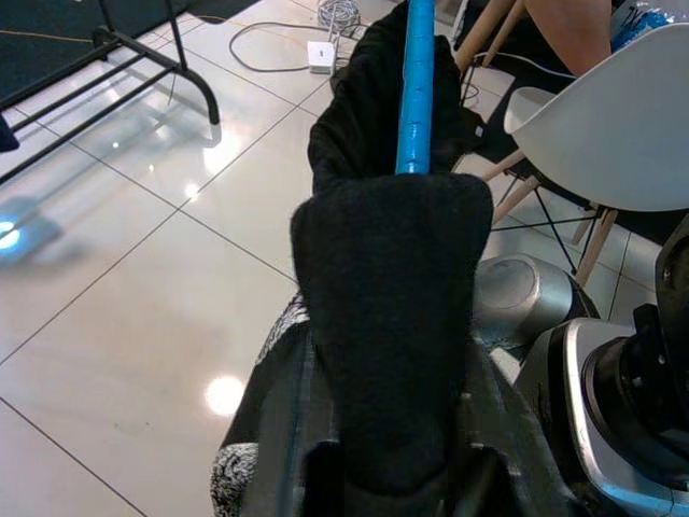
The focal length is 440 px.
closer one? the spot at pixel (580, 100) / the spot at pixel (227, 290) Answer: the spot at pixel (580, 100)
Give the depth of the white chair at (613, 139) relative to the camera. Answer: 26.5 inches
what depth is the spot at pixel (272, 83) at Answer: 56.1 inches
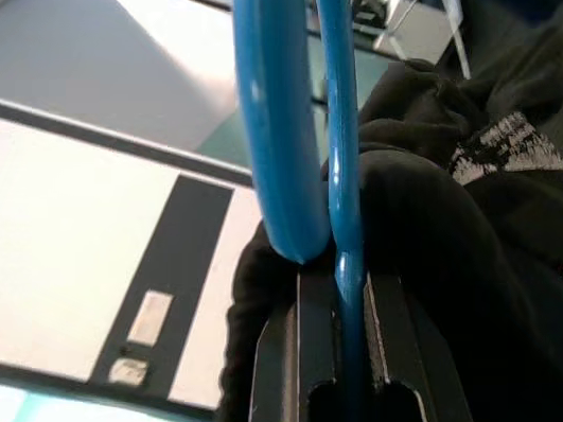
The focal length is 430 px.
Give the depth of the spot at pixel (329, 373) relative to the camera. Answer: 2.6 inches
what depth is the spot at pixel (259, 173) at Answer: 3.2 inches
